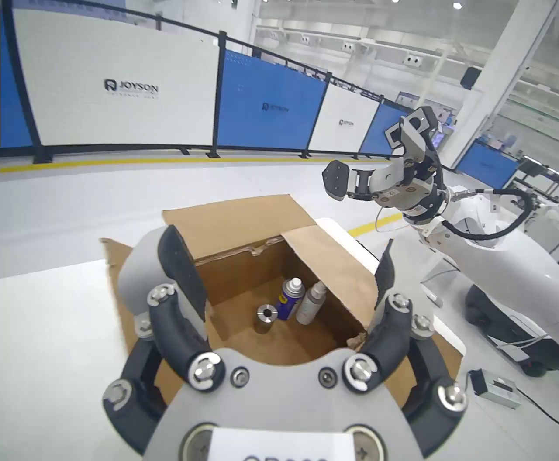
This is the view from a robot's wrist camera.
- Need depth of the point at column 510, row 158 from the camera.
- Approximately 482.6 centimeters.
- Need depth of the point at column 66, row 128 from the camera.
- Approximately 156.9 centimeters.
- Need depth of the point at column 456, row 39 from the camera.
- Approximately 498.8 centimeters.
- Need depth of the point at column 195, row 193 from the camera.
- Approximately 182.1 centimeters.
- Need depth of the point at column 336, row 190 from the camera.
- Approximately 31.1 centimeters.
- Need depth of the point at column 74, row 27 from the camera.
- Approximately 124.3 centimeters.
